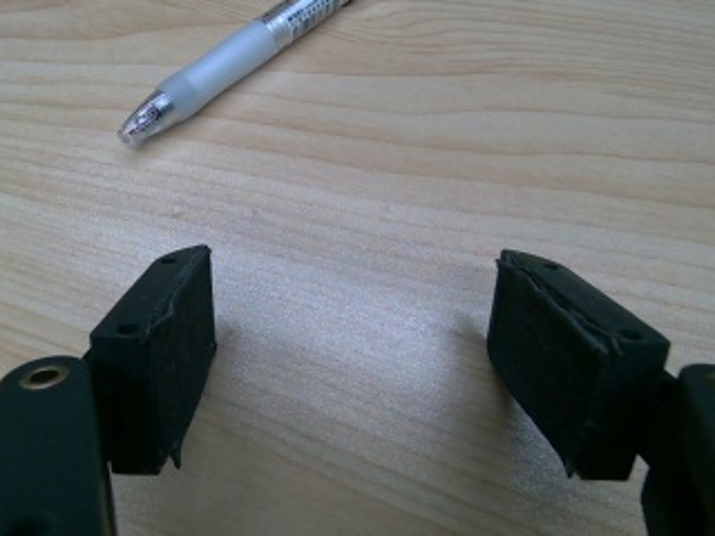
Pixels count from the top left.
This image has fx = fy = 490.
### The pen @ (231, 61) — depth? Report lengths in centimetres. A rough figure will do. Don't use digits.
fourteen centimetres

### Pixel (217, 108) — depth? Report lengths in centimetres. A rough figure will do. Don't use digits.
fourteen centimetres

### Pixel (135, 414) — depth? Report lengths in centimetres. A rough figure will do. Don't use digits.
six centimetres

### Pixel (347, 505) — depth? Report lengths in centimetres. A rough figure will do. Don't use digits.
nine centimetres

